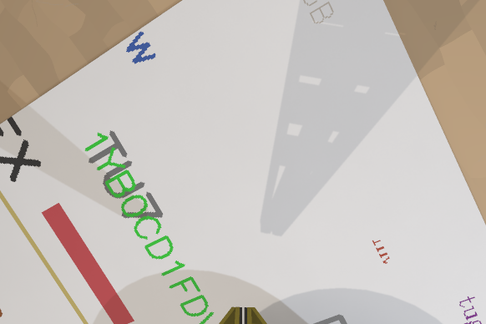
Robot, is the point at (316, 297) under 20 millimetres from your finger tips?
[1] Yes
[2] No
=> 2
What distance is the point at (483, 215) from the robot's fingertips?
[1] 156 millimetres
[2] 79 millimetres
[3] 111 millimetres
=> 3
